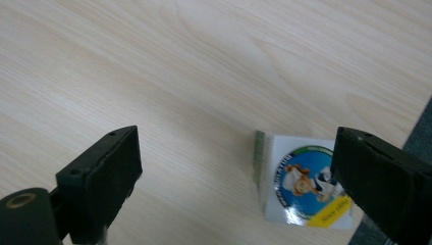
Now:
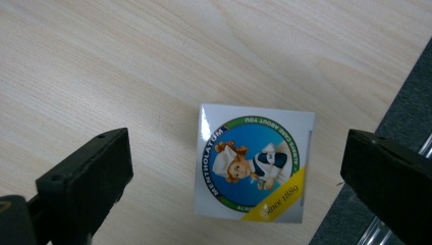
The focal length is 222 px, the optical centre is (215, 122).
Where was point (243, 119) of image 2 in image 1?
[306, 148]
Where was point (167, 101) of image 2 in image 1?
[222, 128]
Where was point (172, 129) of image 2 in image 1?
[225, 151]
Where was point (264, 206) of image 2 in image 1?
[322, 215]
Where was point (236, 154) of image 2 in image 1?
[301, 174]
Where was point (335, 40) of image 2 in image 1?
[361, 80]
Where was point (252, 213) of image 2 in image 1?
[312, 221]
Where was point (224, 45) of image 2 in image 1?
[270, 82]
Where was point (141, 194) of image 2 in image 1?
[196, 207]
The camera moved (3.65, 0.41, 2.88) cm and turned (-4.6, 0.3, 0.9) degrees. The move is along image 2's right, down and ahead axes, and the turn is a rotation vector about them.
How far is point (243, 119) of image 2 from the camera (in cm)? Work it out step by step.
In image 1: (306, 148)
Lens distortion: small
Without the rotation = (306, 148) rotated by (4.6, -0.3, -0.9) degrees = (304, 129)
Parallax in x = 304 - 243 = 61 px
Pixels from centre = 304 - 215 = 89 px
Depth = (focal length · move right - pixels from centre · move ahead) / parallax = (222 · 3.65 - 89 · 2.88) / 61 = (810.3 - 256.32) / 61 = 553.98 / 61 = 9.1 cm
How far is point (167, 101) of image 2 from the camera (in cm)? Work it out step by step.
In image 1: (222, 128)
Lens distortion: small
Without the rotation = (222, 128) rotated by (4.6, -0.3, -0.9) degrees = (221, 110)
Parallax in x = 221 - 167 = 54 px
Pixels from centre = 221 - 215 = 6 px
Depth = (focal length · move right - pixels from centre · move ahead) / parallax = (222 · 3.65 - 6 · 2.88) / 54 = (810.3 - 17.28) / 54 = 793.02 / 54 = 14.7 cm
